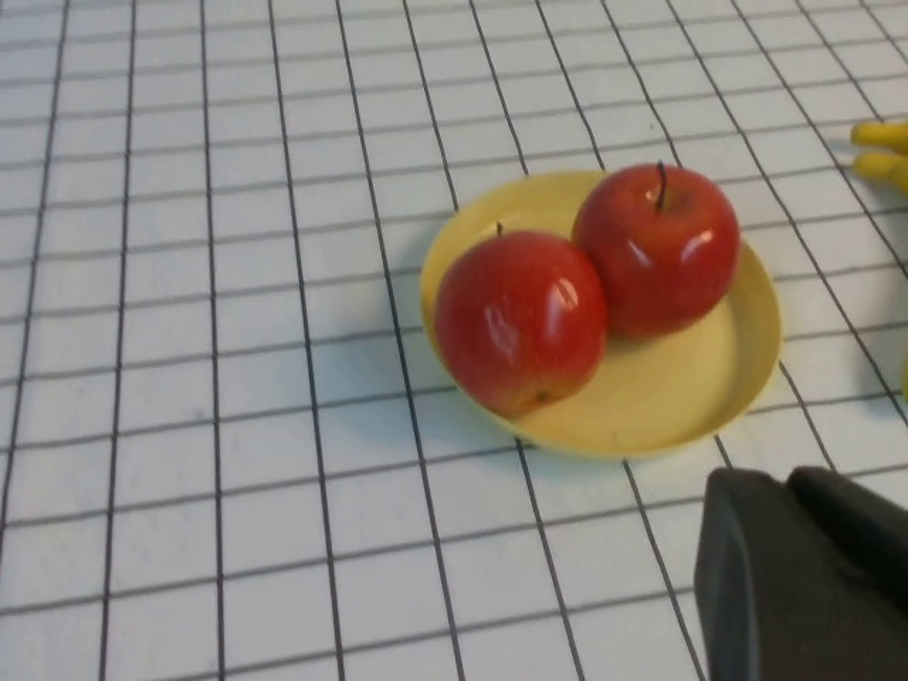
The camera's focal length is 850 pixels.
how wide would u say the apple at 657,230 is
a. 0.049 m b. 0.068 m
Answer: b. 0.068 m
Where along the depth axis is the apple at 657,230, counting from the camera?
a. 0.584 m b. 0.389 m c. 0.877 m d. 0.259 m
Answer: b. 0.389 m
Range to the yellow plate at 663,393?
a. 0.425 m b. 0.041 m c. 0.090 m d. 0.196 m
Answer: a. 0.425 m
